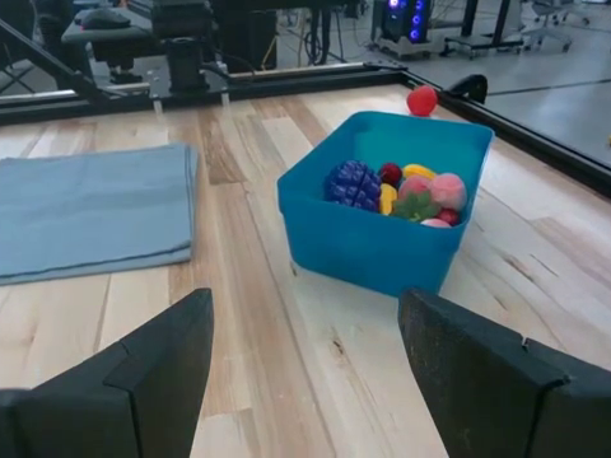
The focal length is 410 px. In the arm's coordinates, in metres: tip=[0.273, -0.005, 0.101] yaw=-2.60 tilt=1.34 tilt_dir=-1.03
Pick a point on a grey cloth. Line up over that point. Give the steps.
Grey cloth: at (78, 215)
Going straight down, the gripper lands: below the picture
Gap right in the picture ≈ -0.190 m
Gap up in the picture ≈ 0.250 m
Picture right, in the arm's axes = (cos(yaw), sin(yaw)) = (cos(-2.60), sin(-2.60)) = (-0.857, -0.516)
Picture up, in the arm's axes = (-sin(yaw), cos(yaw)) = (0.516, -0.857)
Move = gap right × picture right + gap up × picture up = -0.190 × (-0.857, -0.516) + 0.250 × (0.516, -0.857) = (0.292, -0.116) m
New position = tip + move = (0.273, -0.005) + (0.292, -0.116) = (0.565, -0.121) m
Distance to move = √(0.292² + (-0.116)²) = 0.314 m
Lined up before moving (within 0.02 m)? 0.314 ≥ 0.02, so no
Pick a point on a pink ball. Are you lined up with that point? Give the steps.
Pink ball: at (448, 190)
Going straight down, the gripper lands: below the picture
Gap right in the picture ≈ 0.134 m
Gap up in the picture ≈ 0.211 m
Picture right, in the arm's axes = (cos(yaw), sin(yaw)) = (cos(-2.60), sin(-2.60)) = (-0.857, -0.516)
Picture up, in the arm's axes = (-sin(yaw), cos(yaw)) = (0.516, -0.857)
Move = gap right × picture right + gap up × picture up = 0.134 × (-0.857, -0.516) + 0.211 × (0.516, -0.857) = (-0.006, -0.250) m
New position = tip + move = (0.273, -0.005) + (-0.006, -0.250) = (0.267, -0.255) m
Distance to move = √((-0.006)² + (-0.250)²) = 0.250 m
Lined up (within 0.02 m)? 0.250 ≥ 0.02, so no
